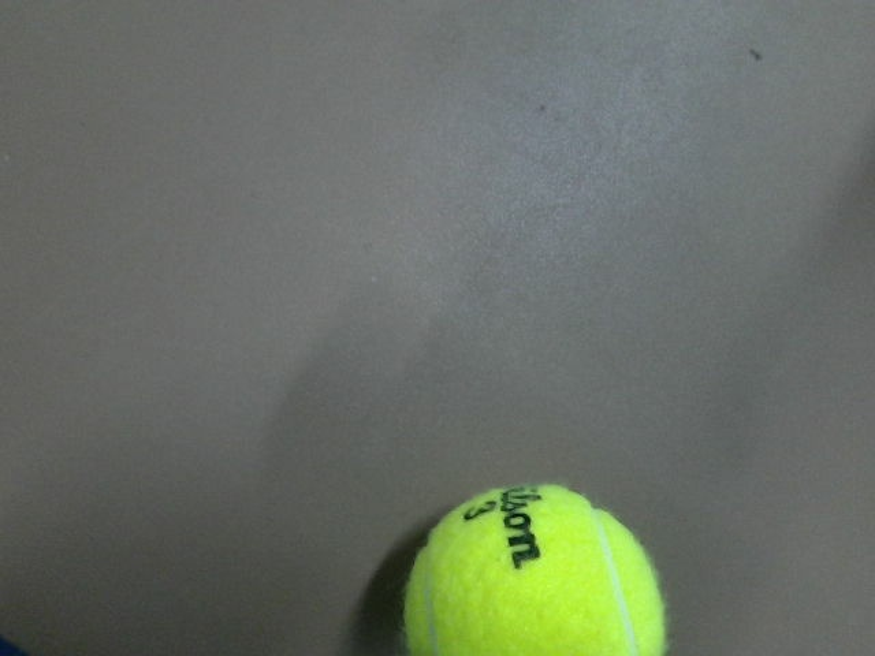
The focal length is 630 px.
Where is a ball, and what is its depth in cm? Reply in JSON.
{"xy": [527, 573], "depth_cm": 15.1}
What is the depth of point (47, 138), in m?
0.20
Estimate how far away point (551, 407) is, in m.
0.21
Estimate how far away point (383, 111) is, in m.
0.22
